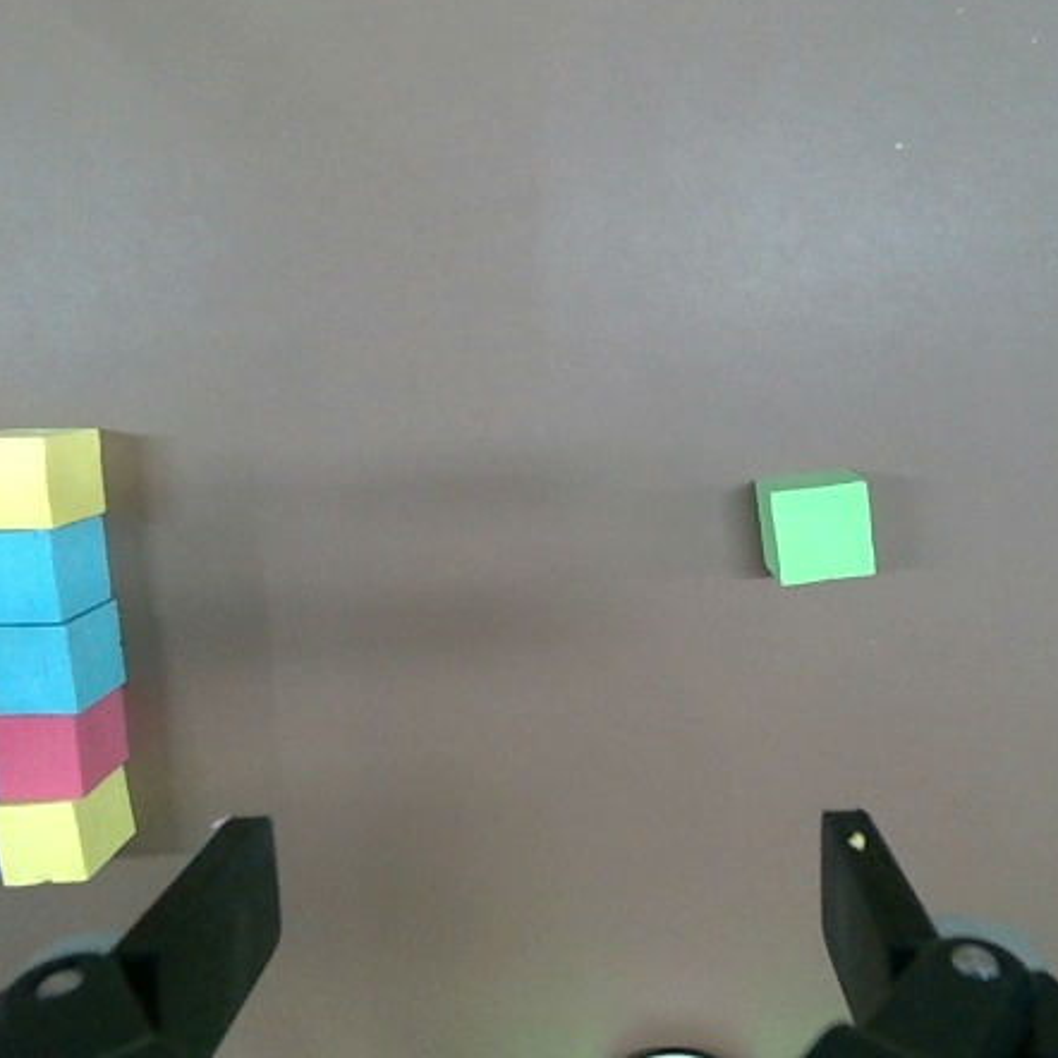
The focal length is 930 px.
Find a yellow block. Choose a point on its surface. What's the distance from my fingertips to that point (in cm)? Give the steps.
Where the fingertips would meet: at (552, 824), depth ≈ 16.4 cm
Yellow block: at (20, 477), depth ≈ 57.2 cm
Ahead = object depth - fingertip depth = 57.2 - 16.4 = 40.8 cm
Right of the fingertips ≈ -35.9 cm
Down from the fingertips ≈ -6.6 cm
Total distance = sqrt(ahead^2 + right^2 + down^2) = sqrt(40.8^2 + (-35.9)^2 + (-6.6)^2) = 54.7 cm
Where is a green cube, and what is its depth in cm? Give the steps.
Pixel: (817, 525)
Edge pixels: (763, 533), (870, 521)
Apparent span = sqrt((870 - 763)^2 + (533 - 521)^2) = 108 px
True span ≈ 6.5 cm
Depth = focal length * true span / apparent span = 930 * 6.5 / 108 = 56.0 cm
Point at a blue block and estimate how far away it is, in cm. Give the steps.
Pixel: (29, 578)
Edge pixels: (33, 532), (43, 622)
Apparent span = sqrt((43 - 33)^2 + (622 - 532)^2) = 91 px
True span ≈ 5.9 cm
Depth = focal length * true span / apparent span = 930 * 5.9 / 91 = 60.3 cm
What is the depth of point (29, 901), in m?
0.695
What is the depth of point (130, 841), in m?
0.683
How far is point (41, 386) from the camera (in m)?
0.625
